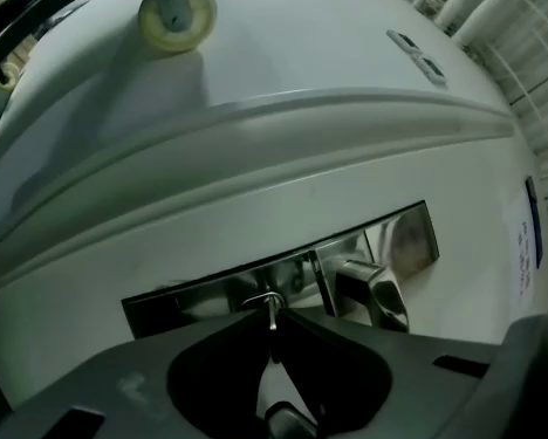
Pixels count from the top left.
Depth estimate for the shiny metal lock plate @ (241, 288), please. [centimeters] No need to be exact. About 13 centimeters.
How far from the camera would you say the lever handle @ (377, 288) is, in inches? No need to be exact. About 4 inches.
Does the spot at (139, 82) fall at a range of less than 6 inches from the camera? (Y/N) N.
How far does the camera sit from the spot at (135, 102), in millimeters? About 192 millimeters.
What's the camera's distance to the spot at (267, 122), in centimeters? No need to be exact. About 18 centimeters.
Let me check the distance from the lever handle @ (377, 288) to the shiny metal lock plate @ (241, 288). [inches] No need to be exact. About 4 inches.
